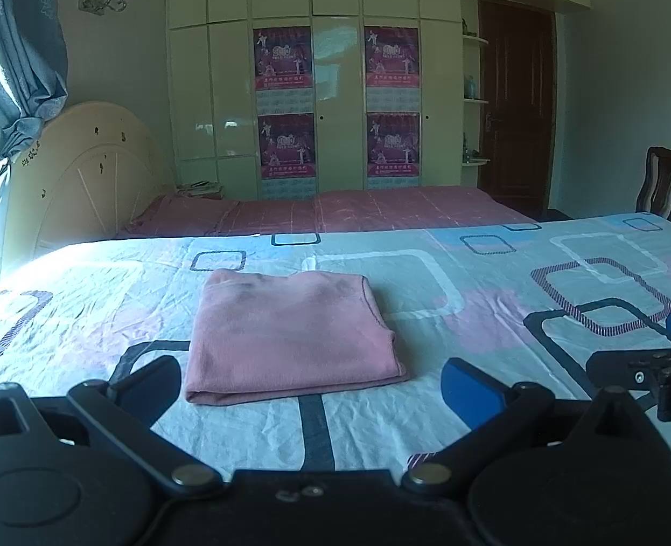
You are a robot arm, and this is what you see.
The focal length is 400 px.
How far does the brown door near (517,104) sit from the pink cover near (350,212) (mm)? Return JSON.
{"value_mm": 2348}
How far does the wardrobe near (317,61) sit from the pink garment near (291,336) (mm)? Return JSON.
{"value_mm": 2469}
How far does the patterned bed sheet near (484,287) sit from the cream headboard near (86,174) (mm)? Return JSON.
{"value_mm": 1446}
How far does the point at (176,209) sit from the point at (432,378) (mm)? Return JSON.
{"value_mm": 1879}
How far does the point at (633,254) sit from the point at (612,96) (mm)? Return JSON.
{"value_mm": 2660}
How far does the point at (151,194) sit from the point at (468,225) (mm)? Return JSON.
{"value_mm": 1649}
